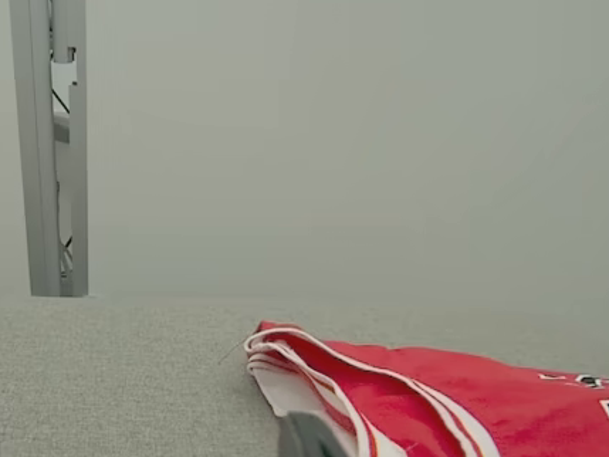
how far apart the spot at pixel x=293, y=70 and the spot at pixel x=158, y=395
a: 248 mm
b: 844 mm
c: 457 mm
c

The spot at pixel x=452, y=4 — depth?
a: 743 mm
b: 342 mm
a

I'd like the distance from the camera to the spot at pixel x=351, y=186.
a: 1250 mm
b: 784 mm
b

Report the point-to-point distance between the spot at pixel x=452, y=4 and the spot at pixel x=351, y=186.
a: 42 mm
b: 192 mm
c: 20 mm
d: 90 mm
b

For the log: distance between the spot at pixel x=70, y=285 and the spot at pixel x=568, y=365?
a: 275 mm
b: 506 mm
b

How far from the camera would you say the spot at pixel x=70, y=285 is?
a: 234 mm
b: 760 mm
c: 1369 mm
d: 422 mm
b

